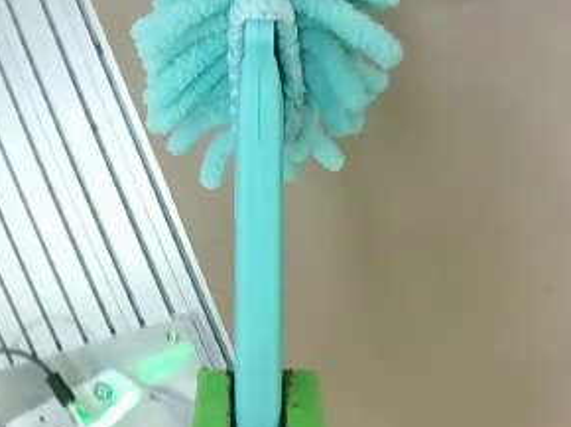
Prompt: Depth order question: does pixel x=40, y=61 come after pixel x=278, y=189 going away from the camera? Return a boolean.
Response: true

Prompt: Depth order question: does pixel x=331, y=420 come after pixel x=479, y=81 going away from the camera? Return a boolean.
Response: true

Prompt: Depth order question: does pixel x=172, y=119 come after pixel x=69, y=138 going away from the camera? Return a boolean.
Response: false

